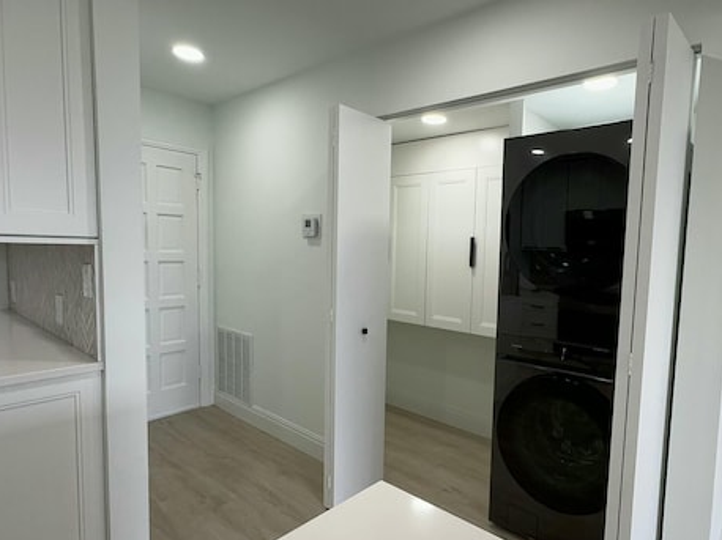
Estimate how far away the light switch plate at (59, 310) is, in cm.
220.2
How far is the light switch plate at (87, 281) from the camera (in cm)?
185.0
